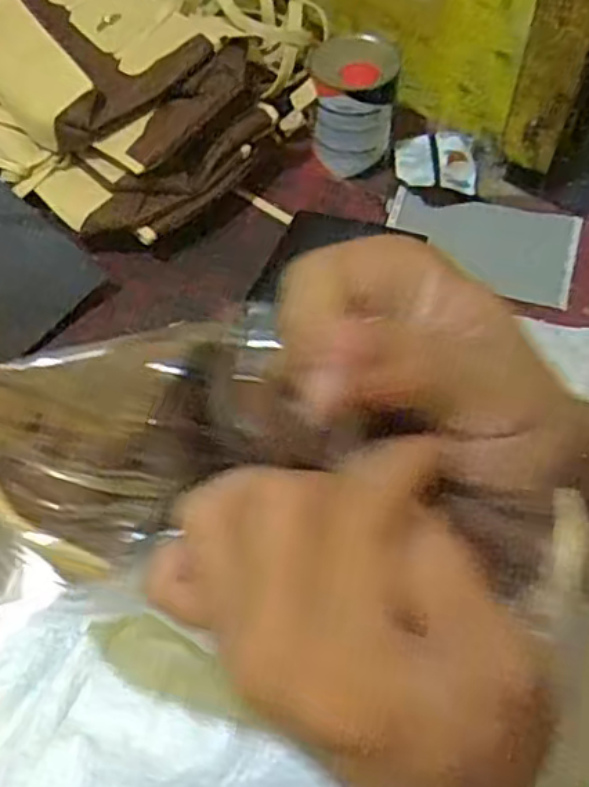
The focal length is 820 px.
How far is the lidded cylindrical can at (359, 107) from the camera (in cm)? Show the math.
Edge pixels: (353, 33), (353, 179)
Real size ≈ 16.6 cm
Size in the image = 179 − 33 = 146 px
Depth = focal length × real size / size in the image = 820 × 16.6 / 146 = 93.2 cm
